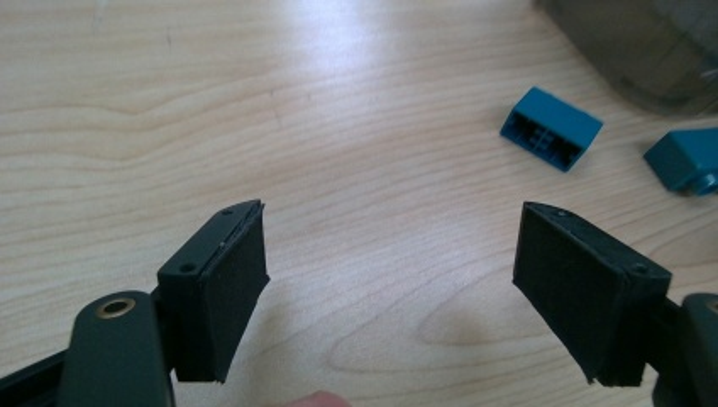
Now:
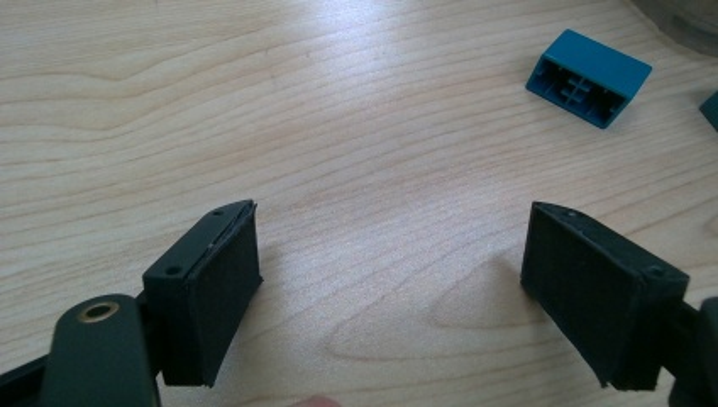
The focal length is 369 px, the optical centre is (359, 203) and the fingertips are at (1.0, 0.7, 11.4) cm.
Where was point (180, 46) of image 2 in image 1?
[192, 85]
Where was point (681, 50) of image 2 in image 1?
[628, 106]
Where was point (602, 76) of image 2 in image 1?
[563, 128]
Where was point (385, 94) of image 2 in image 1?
[378, 135]
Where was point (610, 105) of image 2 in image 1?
[569, 153]
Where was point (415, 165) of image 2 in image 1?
[405, 200]
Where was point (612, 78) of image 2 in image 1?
[570, 131]
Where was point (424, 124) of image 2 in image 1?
[412, 164]
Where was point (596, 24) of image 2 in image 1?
[559, 80]
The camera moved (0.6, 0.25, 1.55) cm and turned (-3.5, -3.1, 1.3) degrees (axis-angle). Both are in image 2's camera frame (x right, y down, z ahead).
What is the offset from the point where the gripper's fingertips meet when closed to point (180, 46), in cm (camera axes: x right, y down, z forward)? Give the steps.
Match in image 1: (192, 85)
Lens distortion: small
Without the rotation = (192, 85) rotated by (3.5, 3.1, -1.3) degrees = (209, 66)
Disparity in x = 209 - 180 = 29 px
Pixels from centre = 209 - 359 = -150 px
Depth = (focal length · move right - pixels from centre · move ahead) / disparity = (369 · 0.6 - (-150) · 1.55) / 29 = (221.4 - (-232.5)) / 29 = 453.9 / 29 = 15.7 cm
Right of the camera = (x - centre x) · depth / focal length = (180 - 359) · 15.7 / 369 = -7.6 cm
Down from the camera = (y - centre y) · depth / focal length = (46 - 203) · 15.7 / 369 = -6.7 cm
Offset = (right, down, depth) - fingertips = (-7.6, -6.7, 15.7) - (1.0, 0.7, 11.4) = (-8.6, -7.4, 4.3) cm
If I closed now, would that point be between the fingertips? no
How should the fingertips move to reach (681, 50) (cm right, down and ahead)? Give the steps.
Match in image 1: (628, 106)
Lens distortion: small
Without the rotation = (628, 106) rotated by (3.5, 3.1, -1.3) degrees = (663, 70)
Disparity in y = 70 - 50 = 20 px
Pixels from centre = 70 - 203 = -133 px
Depth = (focal length · move down - pixels from centre · move ahead) / disparity = (369 · 0.25 - (-133) · 1.55) / 20 = (92.25 - (-206.15)) / 20 = 298.4 / 20 = 14.9 cm
Right of the camera ≈ 13.2 cm
Down from the camera ≈ -6.3 cm
Offset = (right, down, depth) - fingertips = (13.2, -6.3, 14.9) - (1.0, 0.7, 11.4) = (12.2, -7.0, 3.5) cm
If I closed now, would that point be between the fingertips? no
